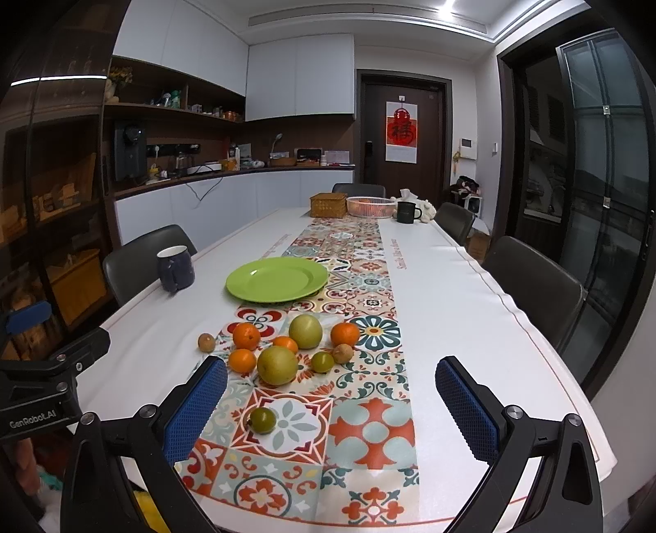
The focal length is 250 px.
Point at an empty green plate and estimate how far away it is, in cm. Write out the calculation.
Location: (276, 279)
Opposite edges: (225, 284), (328, 275)
Size in pixels = sqrt((328 - 225)^2 + (284 - 275)^2) = 103 px
Real size: about 21.8 cm
Distance from the camera = focal length * real size / size in pixels = 250 * 21.8 / 103 = 52.9 cm
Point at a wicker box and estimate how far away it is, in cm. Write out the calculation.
Location: (328, 205)
Opposite edges: (310, 205), (346, 205)
Size in pixels = 346 - 310 = 36 px
Real size: about 17.1 cm
Distance from the camera = focal length * real size / size in pixels = 250 * 17.1 / 36 = 118.8 cm
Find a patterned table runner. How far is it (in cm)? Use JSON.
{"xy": [369, 426], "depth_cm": 23.7}
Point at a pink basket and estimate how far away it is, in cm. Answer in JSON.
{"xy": [370, 206], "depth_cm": 114.7}
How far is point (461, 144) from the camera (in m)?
1.993
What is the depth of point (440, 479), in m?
0.170
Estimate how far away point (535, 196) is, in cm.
193.5
